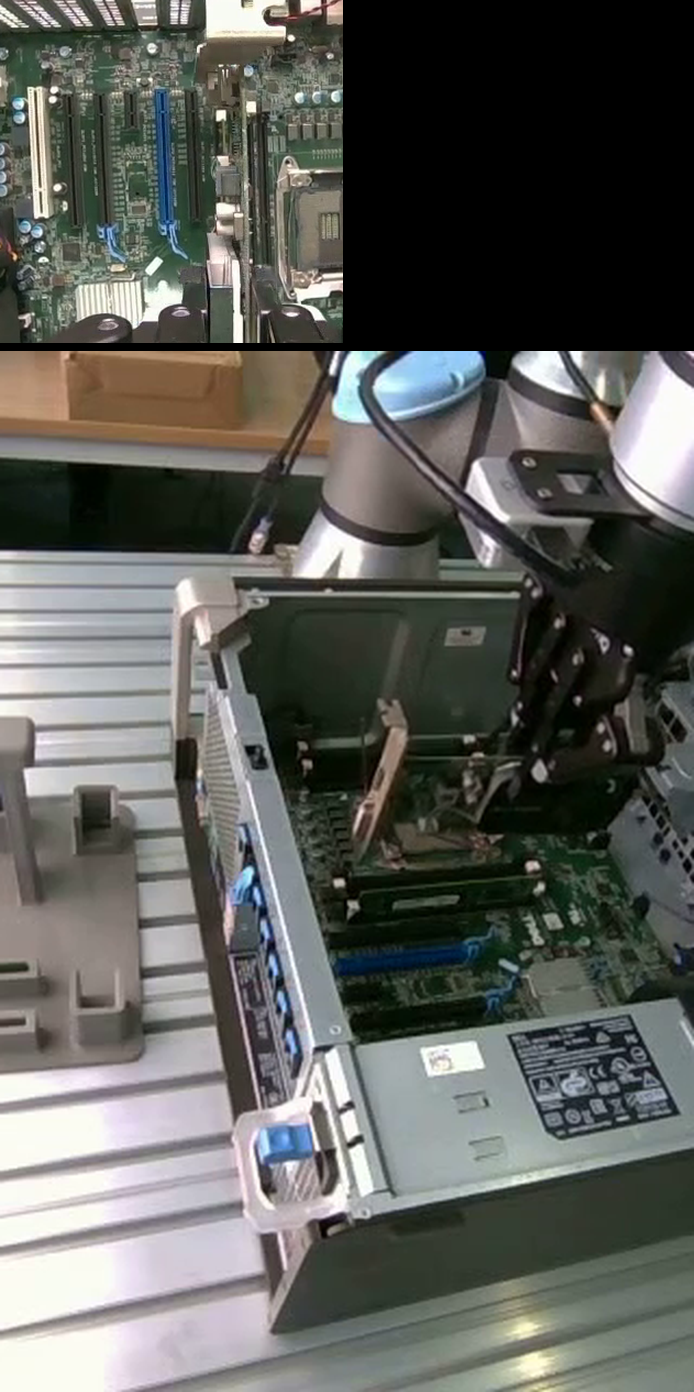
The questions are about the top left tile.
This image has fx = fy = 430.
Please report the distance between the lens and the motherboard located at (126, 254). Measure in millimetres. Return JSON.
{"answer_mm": 304}
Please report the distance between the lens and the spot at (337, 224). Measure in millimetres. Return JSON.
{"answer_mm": 302}
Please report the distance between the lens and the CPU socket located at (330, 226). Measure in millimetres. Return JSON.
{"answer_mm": 302}
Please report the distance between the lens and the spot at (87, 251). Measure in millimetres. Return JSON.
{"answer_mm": 304}
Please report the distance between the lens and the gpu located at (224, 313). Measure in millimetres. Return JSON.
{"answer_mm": 131}
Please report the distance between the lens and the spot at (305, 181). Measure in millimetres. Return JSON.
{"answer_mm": 294}
